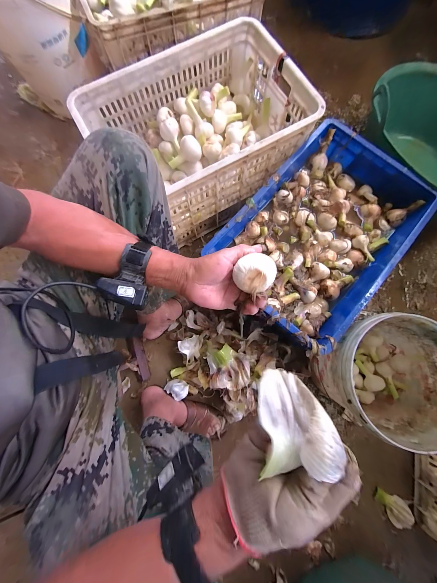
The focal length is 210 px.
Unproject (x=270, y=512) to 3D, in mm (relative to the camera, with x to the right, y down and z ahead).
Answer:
(42, 176, 170)

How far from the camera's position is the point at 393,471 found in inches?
23.82

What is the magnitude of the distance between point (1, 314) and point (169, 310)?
0.35m

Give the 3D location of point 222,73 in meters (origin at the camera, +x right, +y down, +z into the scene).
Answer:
(0.012, -0.655, 0.639)

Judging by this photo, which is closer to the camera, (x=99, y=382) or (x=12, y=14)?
(x=99, y=382)

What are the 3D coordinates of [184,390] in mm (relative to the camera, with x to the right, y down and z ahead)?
(-93, 269, 581)

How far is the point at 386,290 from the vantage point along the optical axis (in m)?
0.70

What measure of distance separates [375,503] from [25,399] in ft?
2.91

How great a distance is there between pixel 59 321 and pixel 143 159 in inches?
11.07

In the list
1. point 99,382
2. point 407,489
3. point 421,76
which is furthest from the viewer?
point 421,76

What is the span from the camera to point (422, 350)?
509 mm

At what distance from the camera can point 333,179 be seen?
616 mm

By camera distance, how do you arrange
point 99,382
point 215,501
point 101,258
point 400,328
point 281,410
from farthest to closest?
point 400,328 → point 99,382 → point 101,258 → point 215,501 → point 281,410

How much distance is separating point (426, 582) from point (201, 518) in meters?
0.88

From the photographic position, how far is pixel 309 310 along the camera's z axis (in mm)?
536

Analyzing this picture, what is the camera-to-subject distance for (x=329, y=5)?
3.367 feet

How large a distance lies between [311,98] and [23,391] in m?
0.78

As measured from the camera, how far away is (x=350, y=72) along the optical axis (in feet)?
3.05

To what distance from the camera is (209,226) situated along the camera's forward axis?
0.72 meters

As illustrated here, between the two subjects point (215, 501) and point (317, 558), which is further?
point (317, 558)

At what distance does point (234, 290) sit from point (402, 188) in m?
0.57

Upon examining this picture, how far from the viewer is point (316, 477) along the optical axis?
15.8cm
